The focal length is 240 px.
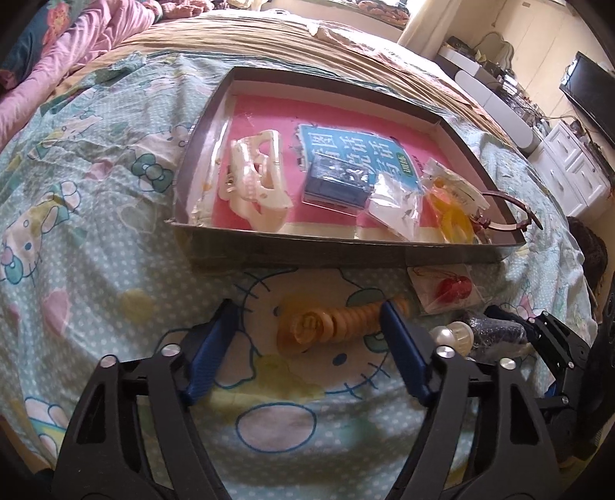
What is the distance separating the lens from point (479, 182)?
22.9cm

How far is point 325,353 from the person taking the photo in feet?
0.373

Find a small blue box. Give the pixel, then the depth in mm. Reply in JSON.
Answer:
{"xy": [334, 180], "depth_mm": 146}

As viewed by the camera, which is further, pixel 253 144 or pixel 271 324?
pixel 253 144

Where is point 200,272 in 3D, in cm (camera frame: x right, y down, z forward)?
(-5.8, 1.5, 11.9)

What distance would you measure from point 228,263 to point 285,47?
21.75 inches

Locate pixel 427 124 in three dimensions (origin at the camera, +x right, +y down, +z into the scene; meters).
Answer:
(0.178, -0.179, 0.286)

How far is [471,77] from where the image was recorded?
51.14 inches

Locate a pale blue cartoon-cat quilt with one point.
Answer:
[96, 215]

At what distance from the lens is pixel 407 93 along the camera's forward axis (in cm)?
40.2

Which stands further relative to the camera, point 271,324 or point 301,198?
point 301,198

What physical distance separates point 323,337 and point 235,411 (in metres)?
0.053

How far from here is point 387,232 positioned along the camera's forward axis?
0.167m

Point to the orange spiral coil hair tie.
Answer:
[331,327]

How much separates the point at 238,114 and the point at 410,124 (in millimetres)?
236

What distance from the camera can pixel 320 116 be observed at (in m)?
0.237

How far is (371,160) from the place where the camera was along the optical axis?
209 mm

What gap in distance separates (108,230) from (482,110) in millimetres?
1177

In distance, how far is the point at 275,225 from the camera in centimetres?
13.4

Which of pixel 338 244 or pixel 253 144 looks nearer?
pixel 338 244

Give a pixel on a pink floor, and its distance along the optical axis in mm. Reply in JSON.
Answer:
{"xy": [307, 217], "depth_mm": 157}
